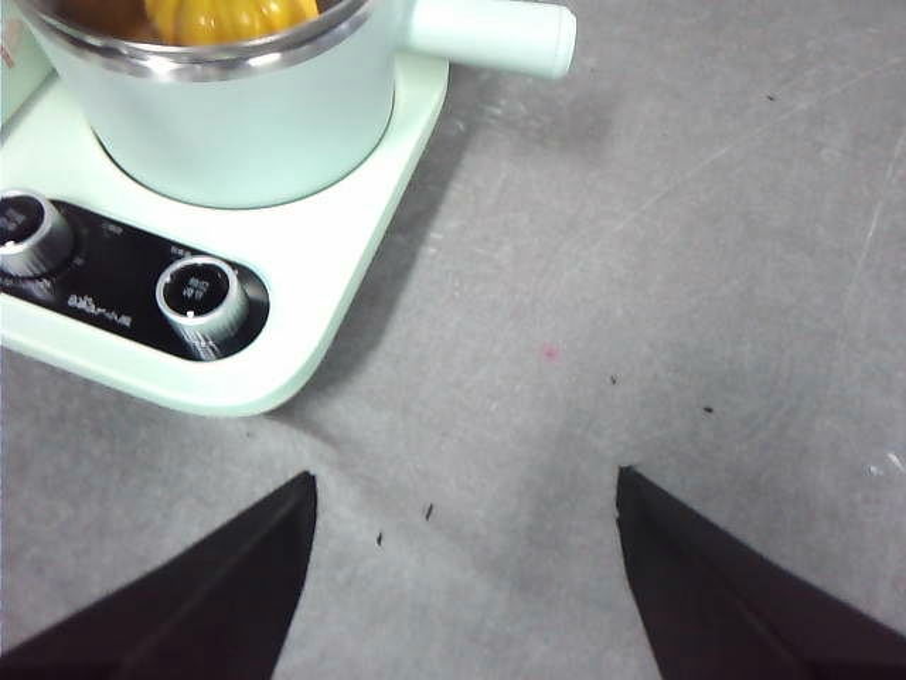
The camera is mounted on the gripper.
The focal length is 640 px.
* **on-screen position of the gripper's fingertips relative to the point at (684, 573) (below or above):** above
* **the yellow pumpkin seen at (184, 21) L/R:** left
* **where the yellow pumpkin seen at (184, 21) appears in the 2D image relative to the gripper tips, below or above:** above
